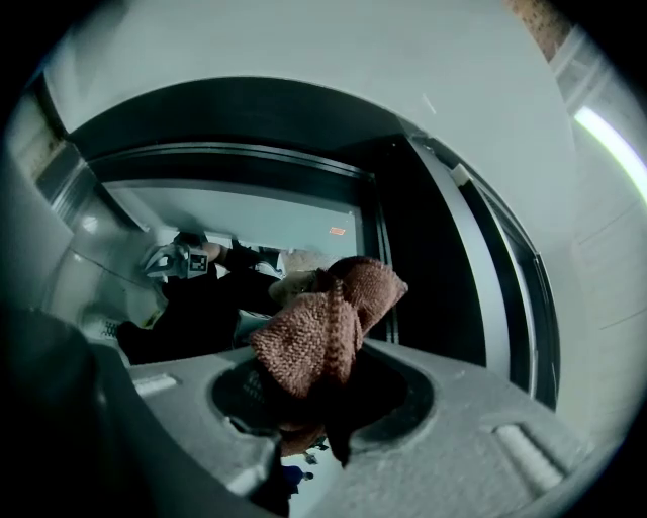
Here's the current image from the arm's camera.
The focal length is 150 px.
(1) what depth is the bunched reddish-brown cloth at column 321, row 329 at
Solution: 2.8in
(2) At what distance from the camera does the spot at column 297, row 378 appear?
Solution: 2.6in
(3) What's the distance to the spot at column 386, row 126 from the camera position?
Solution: 6.7in
